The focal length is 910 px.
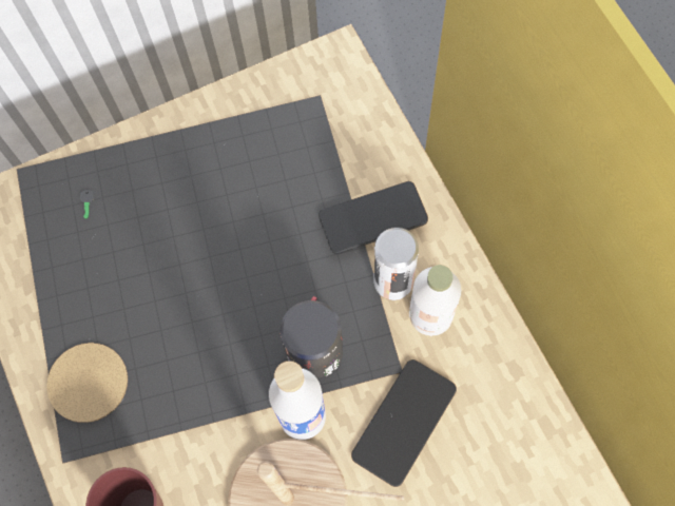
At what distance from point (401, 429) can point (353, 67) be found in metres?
0.54

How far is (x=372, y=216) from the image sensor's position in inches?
49.56

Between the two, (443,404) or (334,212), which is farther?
(334,212)

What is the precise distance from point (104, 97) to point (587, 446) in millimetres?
958

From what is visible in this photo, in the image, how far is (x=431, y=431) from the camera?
1.16 meters

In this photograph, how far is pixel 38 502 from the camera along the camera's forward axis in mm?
1816

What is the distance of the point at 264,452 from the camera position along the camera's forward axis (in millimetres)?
1147

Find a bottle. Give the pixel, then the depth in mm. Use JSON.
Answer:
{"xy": [297, 401], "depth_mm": 1004}

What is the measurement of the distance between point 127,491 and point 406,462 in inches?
13.72

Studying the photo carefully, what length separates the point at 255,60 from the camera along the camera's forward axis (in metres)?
1.66

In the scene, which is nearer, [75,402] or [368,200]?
[75,402]

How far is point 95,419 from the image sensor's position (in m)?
1.18

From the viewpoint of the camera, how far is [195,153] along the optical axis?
51.53 inches

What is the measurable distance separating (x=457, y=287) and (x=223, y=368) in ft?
1.07

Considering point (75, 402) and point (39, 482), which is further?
point (39, 482)

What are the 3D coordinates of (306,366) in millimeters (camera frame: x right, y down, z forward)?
(-38, 139, 1125)

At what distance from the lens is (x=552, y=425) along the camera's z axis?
1.16 metres

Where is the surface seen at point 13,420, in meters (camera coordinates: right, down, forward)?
(-0.662, 0.341, 1.874)

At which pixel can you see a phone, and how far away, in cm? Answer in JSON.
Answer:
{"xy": [404, 423], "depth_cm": 116.1}

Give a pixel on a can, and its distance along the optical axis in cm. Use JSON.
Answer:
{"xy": [394, 263], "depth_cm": 110.1}
